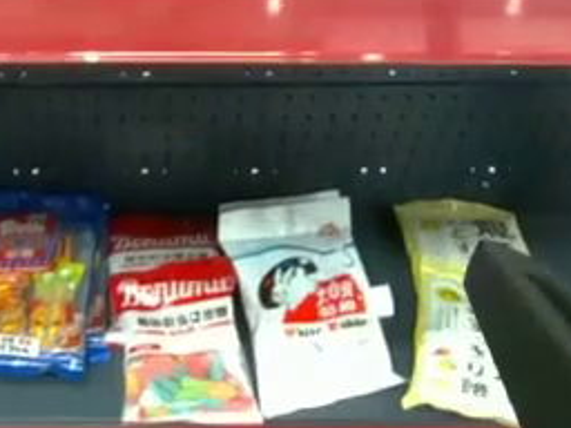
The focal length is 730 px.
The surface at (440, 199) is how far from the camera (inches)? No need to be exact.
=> 35 inches
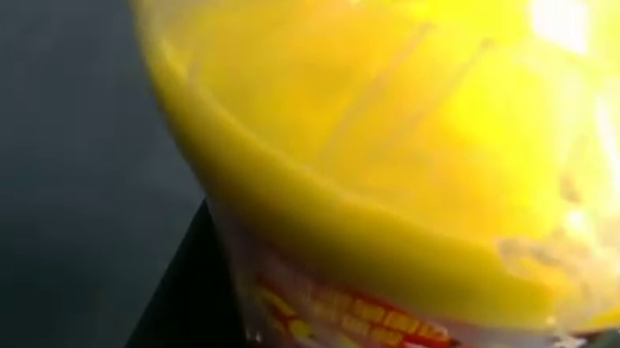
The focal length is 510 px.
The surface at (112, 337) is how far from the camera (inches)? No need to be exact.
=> 9 inches
